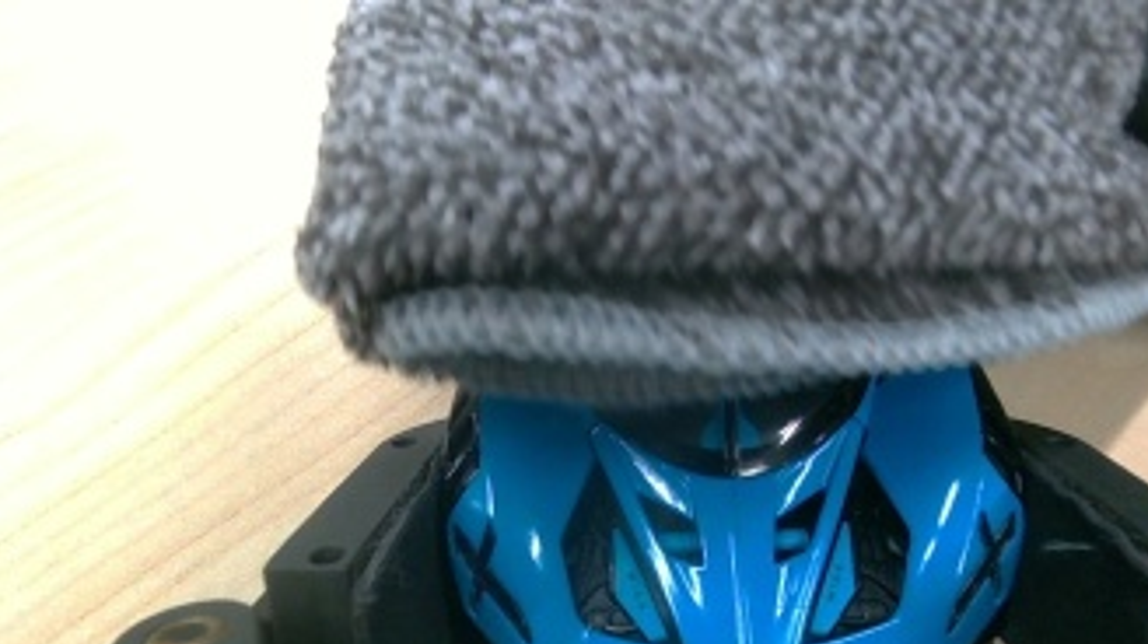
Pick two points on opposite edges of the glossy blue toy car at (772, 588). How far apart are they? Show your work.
Actual span ≈ 5.7 cm
Edge pixels: (459, 605), (1012, 576)
Apparent span = √((1012 - 459)² + (605 - 576)²) = 554 px
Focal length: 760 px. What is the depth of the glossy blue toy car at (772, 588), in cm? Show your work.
Distance from the camera = focal length × actual span / apparent span = 760 × 5.7 / 554 = 7.8 cm
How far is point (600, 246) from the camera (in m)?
0.07
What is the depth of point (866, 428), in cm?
8.1
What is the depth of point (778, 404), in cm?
8.2
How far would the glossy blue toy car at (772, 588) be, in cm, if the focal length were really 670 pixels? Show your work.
Distance from the camera = focal length × actual span / apparent span = 670 × 5.7 / 554 = 6.9 cm
